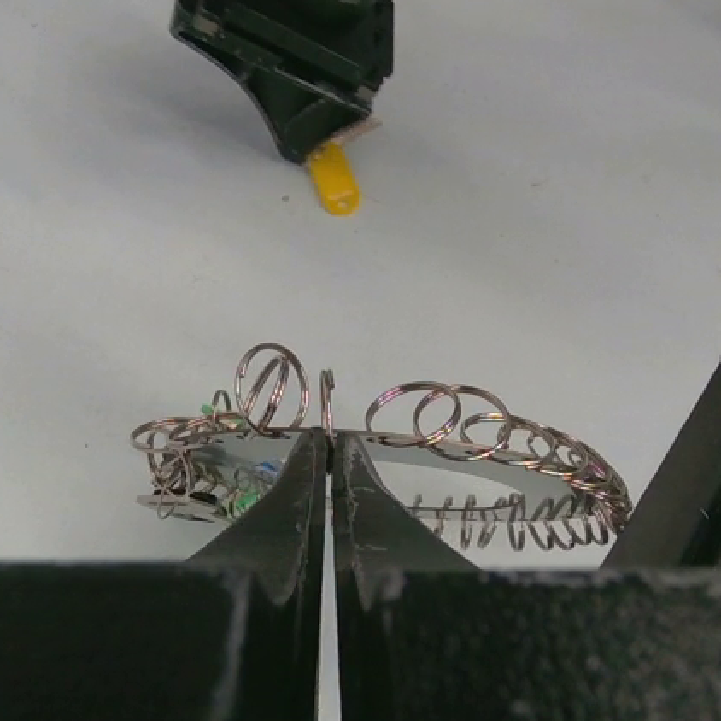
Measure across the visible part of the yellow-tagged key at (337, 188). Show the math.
Physical span ≈ 4.1 cm
Endpoints: (321, 147), (347, 214)
Span in the image = √((347 - 321)² + (214 - 147)²) = 72 px
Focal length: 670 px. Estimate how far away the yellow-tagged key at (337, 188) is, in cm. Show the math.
Distance = focal length · physical span / span in the image = 670 · 4.1 / 72 = 38.2 cm
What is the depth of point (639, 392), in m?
0.351
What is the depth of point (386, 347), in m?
0.364
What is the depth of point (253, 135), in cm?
41.2
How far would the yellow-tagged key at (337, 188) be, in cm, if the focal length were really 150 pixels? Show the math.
Distance = focal length · physical span / span in the image = 150 · 4.1 / 72 = 8.5 cm
